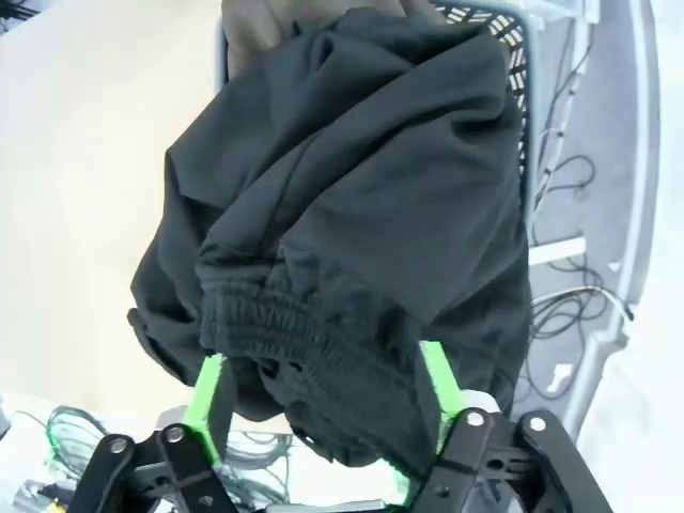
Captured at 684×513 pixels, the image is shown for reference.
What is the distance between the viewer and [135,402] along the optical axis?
485mm

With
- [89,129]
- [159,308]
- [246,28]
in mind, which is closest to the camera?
[246,28]

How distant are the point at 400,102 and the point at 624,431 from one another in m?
1.654

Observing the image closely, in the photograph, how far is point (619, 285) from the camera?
1.337 meters

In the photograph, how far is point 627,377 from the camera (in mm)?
1204

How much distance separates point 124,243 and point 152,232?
44mm

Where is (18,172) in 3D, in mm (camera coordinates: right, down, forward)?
(-438, -122, 388)

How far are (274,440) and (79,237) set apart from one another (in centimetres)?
48.3

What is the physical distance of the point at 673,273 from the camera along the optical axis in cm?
104.3

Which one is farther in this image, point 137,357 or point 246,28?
point 137,357

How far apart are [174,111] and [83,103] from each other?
131mm

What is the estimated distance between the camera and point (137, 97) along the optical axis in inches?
14.08

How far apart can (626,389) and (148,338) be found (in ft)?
5.389

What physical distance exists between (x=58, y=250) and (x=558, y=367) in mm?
1742

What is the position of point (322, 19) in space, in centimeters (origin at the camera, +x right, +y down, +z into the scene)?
(-1.1, -14.2, 19.7)

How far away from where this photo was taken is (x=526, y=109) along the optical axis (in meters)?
0.235

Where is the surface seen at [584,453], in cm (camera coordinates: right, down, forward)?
(111.6, 87.9, 138.6)

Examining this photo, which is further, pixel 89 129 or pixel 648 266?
pixel 648 266

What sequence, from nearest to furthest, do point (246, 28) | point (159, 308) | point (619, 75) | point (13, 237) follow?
1. point (246, 28)
2. point (159, 308)
3. point (13, 237)
4. point (619, 75)

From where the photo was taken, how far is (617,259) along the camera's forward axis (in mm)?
1301

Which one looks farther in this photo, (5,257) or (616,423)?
(616,423)

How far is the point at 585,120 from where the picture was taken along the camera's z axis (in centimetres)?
115.4

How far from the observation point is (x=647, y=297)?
1.197m
